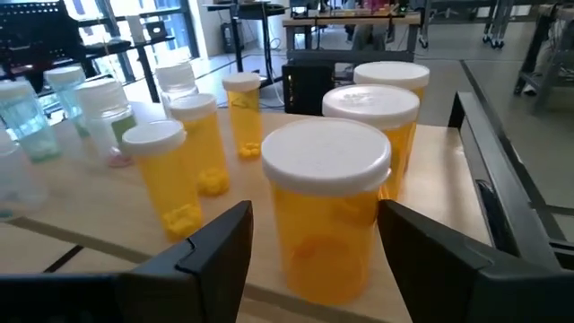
What's the camera depth reading for the large orange bottle seen at x=325, y=208, in millimetres?
92
What is the distance between the camera and the spot at x=74, y=163, in millimetres?
234
Measured from the camera, is the spot at x=545, y=86 farther than the spot at x=41, y=161?
Yes
how far away is the spot at x=351, y=156 from the large orange bottle seen at x=325, y=208
Answer in millimetres.
18
Camera distance of the spot at x=120, y=194, in millimetres?
197
Camera distance of the spot at x=351, y=156, in millimetres?
93
what depth is the spot at x=535, y=144 at
Answer in millimetres.
2072
quick q: the spot at x=129, y=81 under 6000mm from the cam?
Yes
